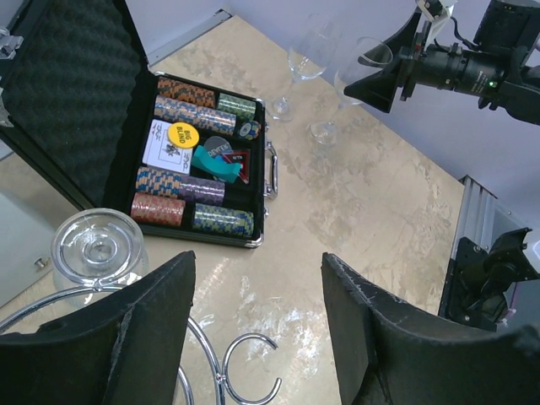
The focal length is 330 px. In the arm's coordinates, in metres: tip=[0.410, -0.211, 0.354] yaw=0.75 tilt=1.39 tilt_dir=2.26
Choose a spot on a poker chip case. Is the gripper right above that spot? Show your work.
Poker chip case: pixel (79, 86)
Where the gripper would land: (180, 350)
Offset right in the picture ≈ -0.167 m
Offset up in the picture ≈ 0.258 m
Picture right, in the arm's axes = (cos(yaw), sin(yaw)) = (cos(0.75), sin(0.75)) = (0.732, 0.682)
Picture up, in the arm's axes = (-sin(yaw), cos(yaw)) = (-0.682, 0.732)
Move = offset right × picture right + offset up × picture up = -0.167 × (0.732, 0.682) + 0.258 × (-0.682, 0.732) = (-0.298, 0.075) m
New position = tip + move = (0.410, -0.211) + (-0.298, 0.075) = (0.112, -0.136) m
Length of the move = √((-0.298)² + 0.075²) = 0.307 m
Lined up (within 0.02 m)? 0.307 ≥ 0.02, so no
